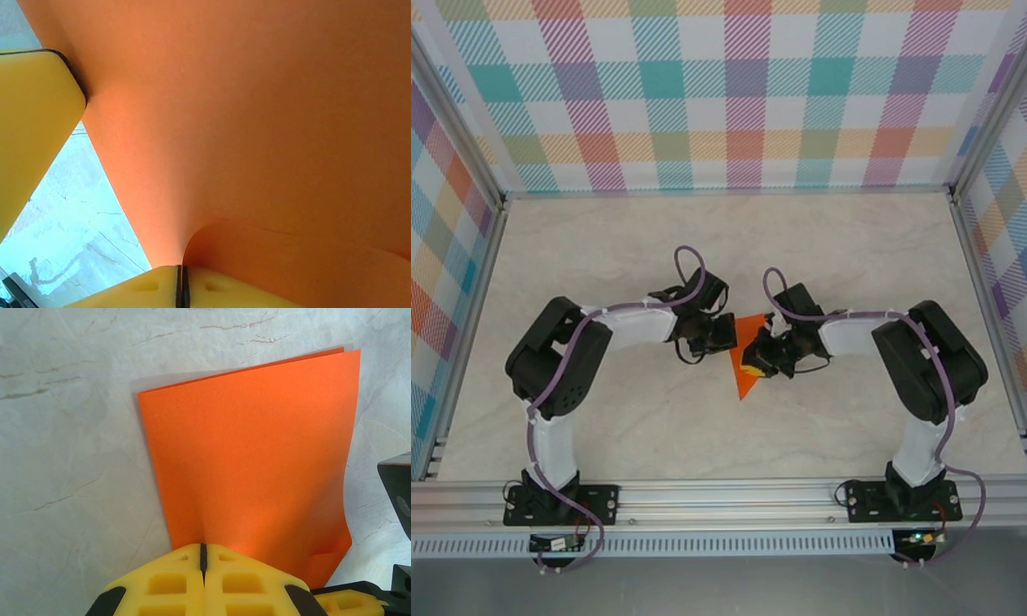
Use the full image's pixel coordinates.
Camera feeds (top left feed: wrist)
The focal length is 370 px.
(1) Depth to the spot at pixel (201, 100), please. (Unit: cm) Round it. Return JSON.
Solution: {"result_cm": 6}
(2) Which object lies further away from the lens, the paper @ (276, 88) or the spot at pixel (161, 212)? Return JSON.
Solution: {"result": "spot at pixel (161, 212)"}
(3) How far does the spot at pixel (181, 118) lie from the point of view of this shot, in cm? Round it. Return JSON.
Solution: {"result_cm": 7}
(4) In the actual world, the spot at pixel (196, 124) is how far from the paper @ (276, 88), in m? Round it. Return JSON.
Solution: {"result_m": 0.02}
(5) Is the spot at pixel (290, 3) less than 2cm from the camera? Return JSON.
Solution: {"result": false}
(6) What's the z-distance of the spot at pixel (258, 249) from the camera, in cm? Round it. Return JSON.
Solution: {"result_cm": 7}
